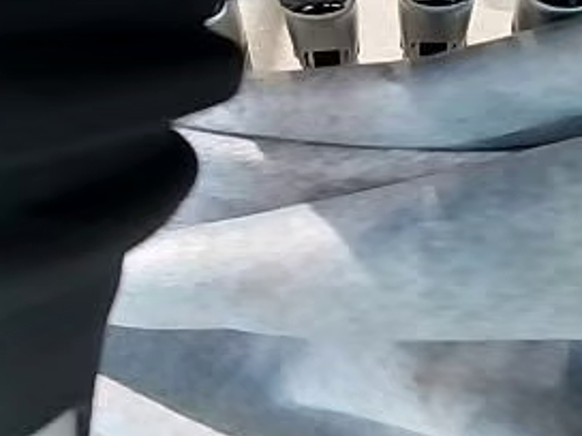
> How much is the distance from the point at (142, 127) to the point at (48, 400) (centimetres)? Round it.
3 cm.
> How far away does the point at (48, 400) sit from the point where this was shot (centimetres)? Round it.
8 cm.
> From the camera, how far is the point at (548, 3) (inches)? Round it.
4 in.
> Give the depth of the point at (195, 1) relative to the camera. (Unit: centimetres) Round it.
7 cm.
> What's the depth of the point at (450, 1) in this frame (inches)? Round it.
4 in.
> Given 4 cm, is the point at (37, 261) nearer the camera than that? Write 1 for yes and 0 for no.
0
